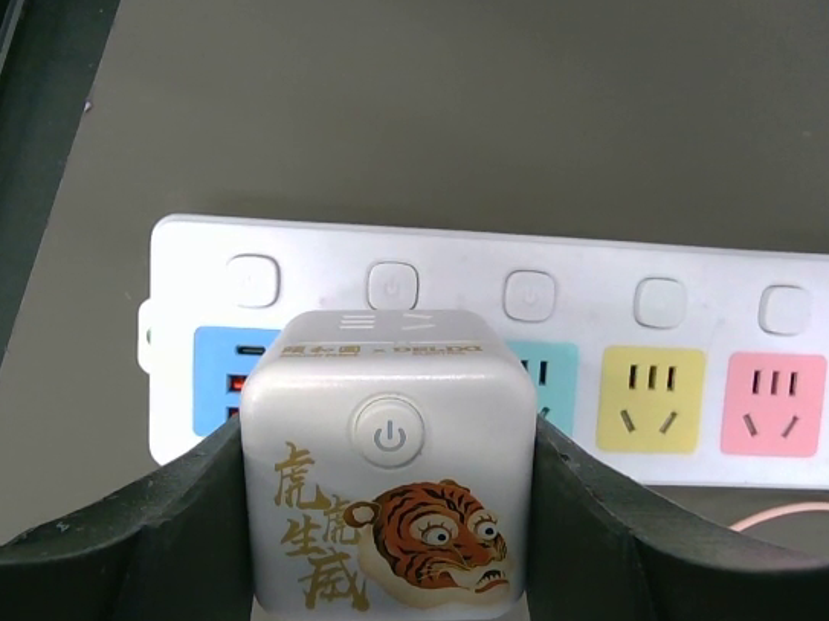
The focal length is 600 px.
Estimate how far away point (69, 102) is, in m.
0.20
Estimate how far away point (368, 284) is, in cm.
18.0
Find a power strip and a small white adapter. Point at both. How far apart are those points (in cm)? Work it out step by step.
Power strip: at (695, 365), depth ≈ 19.0 cm
Small white adapter: at (387, 421), depth ≈ 11.1 cm
Offset in the image plane ≈ 9.6 cm
Depth offset = 19.0 − 11.1 = 7.9 cm
Total distance = √(offset in the image plane² + depth offset²) = √(9.6² + 7.9²) = 12.4 cm
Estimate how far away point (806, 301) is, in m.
0.19
